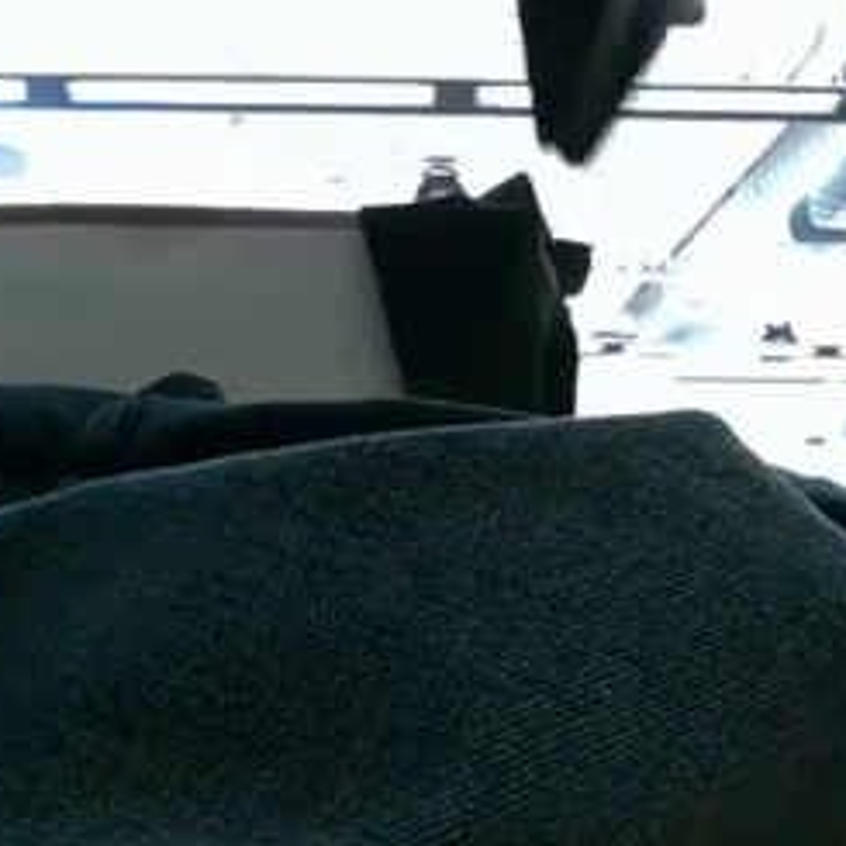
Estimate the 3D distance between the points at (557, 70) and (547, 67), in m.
0.004
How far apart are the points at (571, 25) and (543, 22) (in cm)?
1.1
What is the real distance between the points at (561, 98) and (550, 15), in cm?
2.9
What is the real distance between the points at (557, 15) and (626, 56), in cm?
4.6
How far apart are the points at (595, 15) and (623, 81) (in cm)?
4.6
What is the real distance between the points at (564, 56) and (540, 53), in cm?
0.9
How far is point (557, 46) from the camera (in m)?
0.410
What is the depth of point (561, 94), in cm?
41.5
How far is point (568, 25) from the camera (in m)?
0.407
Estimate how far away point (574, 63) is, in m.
0.409
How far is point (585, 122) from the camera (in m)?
0.446
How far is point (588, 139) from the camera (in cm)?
44.6
